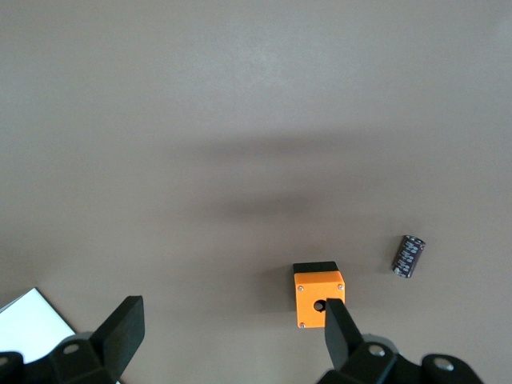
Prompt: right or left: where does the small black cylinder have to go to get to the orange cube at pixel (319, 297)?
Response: Left

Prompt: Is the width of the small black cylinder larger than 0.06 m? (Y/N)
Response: N

